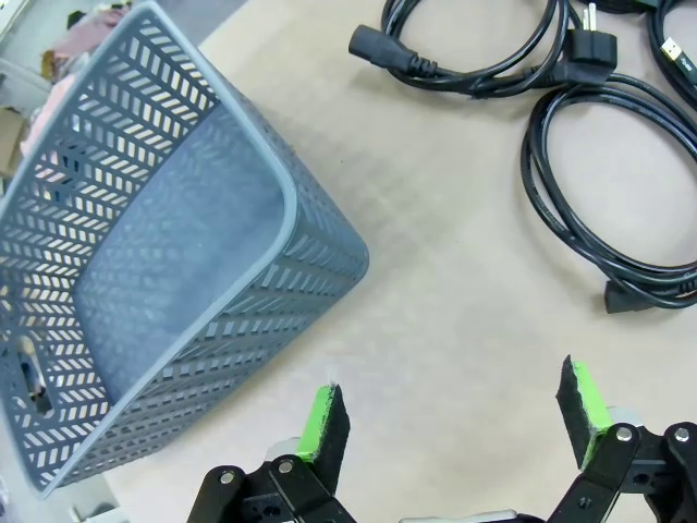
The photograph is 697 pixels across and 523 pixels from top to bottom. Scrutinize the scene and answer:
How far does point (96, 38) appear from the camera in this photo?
175.4 centimetres

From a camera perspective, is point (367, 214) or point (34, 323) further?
point (34, 323)

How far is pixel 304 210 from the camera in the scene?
13.6 centimetres

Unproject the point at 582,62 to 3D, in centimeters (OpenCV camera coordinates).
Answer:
(14.3, -12.5, 18.8)

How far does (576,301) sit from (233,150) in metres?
0.269

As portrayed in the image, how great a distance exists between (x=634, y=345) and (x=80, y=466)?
34.7cm

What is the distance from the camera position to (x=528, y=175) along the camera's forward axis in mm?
215

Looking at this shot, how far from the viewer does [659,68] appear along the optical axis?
0.189 metres

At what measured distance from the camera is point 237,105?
0.496 feet

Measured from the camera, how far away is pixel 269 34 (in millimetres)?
313

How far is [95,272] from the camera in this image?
0.343 meters

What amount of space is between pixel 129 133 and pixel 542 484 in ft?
1.285

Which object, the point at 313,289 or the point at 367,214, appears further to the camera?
the point at 367,214

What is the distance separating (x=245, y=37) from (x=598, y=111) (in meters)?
0.309

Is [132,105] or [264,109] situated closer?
[132,105]

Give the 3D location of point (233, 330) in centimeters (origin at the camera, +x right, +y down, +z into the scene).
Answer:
(-4.9, 2.7, 16.2)

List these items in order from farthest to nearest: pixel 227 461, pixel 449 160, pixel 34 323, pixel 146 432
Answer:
pixel 34 323 → pixel 227 461 → pixel 449 160 → pixel 146 432

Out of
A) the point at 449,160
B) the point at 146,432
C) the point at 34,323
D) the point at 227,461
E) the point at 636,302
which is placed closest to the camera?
the point at 636,302

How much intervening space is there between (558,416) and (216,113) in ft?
1.124

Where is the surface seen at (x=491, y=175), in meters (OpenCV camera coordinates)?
(0.091, -0.058, 0.235)

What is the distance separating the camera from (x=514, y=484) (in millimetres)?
203

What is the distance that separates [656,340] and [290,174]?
229 mm

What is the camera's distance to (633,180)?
0.665 ft
